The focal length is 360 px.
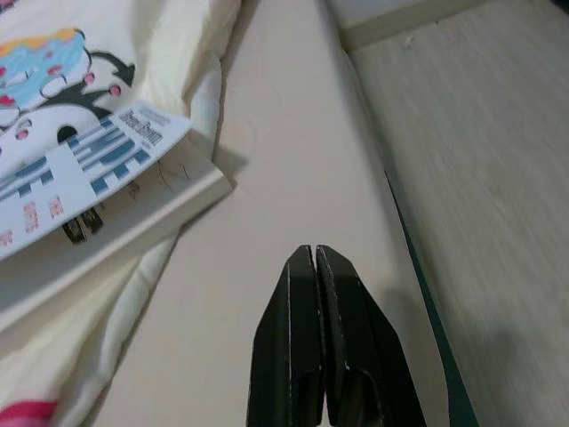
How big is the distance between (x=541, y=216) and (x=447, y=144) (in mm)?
213

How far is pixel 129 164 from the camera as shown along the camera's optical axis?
0.230 metres

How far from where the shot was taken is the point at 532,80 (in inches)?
29.38

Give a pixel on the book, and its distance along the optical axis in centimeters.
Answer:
(88, 197), 21.7 centimeters

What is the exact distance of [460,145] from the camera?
708mm

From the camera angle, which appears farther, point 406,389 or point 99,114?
point 99,114

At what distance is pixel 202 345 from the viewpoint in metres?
0.209

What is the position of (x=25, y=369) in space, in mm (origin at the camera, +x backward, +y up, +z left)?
(-200, -87, 141)

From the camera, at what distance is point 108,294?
22.3 centimetres

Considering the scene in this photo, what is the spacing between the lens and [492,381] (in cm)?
48.4

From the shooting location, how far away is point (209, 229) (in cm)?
25.4

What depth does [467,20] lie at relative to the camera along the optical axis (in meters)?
0.865

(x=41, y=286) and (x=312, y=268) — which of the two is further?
(x=41, y=286)

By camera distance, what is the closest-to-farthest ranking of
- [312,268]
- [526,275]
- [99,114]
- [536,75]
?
[312,268] → [99,114] → [526,275] → [536,75]

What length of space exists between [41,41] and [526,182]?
719 millimetres

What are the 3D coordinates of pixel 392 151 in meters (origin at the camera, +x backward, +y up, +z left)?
(-0.754, 0.121, -0.223)

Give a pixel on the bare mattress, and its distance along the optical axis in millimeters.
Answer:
(293, 168), 266 millimeters

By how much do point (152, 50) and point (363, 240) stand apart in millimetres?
269

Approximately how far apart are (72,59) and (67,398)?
0.292m
